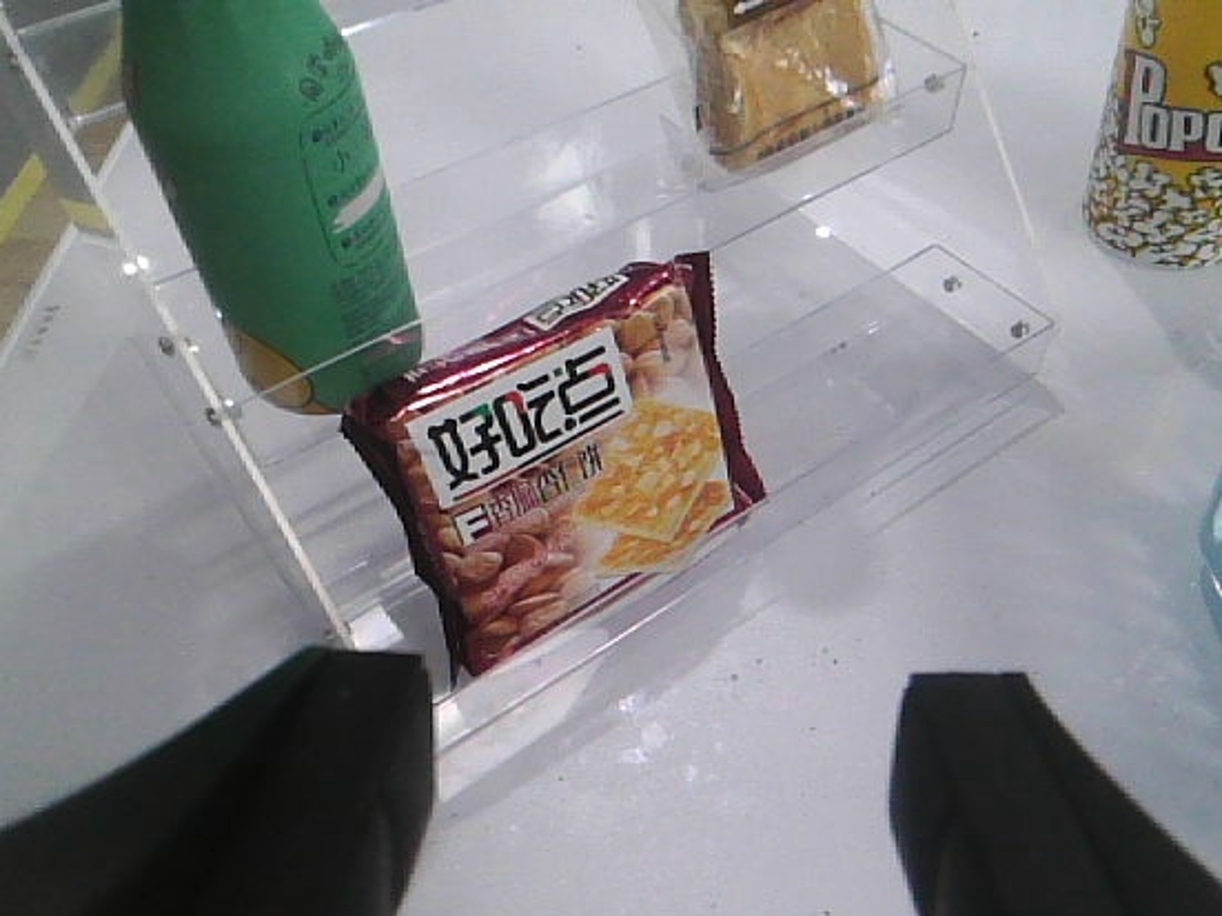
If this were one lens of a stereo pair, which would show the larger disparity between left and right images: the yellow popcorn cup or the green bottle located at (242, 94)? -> the green bottle
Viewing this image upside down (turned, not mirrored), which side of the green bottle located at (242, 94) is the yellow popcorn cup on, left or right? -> left
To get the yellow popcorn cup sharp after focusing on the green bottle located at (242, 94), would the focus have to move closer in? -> no
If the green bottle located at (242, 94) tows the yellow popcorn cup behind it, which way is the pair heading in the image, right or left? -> left
